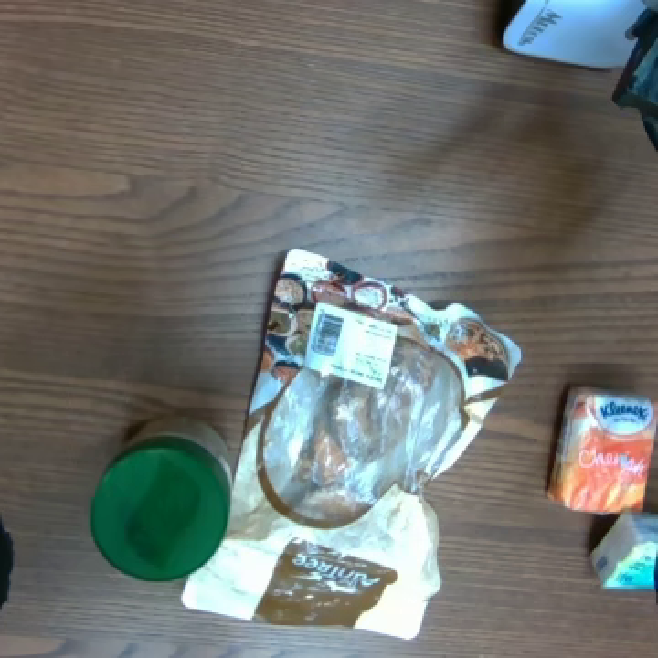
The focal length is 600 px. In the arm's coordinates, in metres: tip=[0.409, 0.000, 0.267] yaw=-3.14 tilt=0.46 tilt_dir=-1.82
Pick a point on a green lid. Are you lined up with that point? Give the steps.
Green lid: at (163, 490)
Going straight down, the gripper lands at: (247, 378)
Gap right in the image ≈ -0.042 m
Gap up in the image ≈ -0.045 m
Image right, in the arm's axes = (cos(yaw), sin(yaw)) = (cos(-3.14), sin(-3.14)) = (-1.000, -0.002)
Image up, in the arm's axes = (-sin(yaw), cos(yaw)) = (0.002, -1.000)
Move = gap right · image right + gap up · image up = -0.042 · (-1.000, -0.002) + (-0.045) · (0.002, -1.000) = (0.042, 0.045) m
Target = tip + move = (0.409, 0.000) + (0.042, 0.045) = (0.451, 0.045) m
Length of the move = √(0.042² + 0.045²) = 0.062 m
Lined up (within 0.02 m)? 0.062 ≥ 0.02, so no
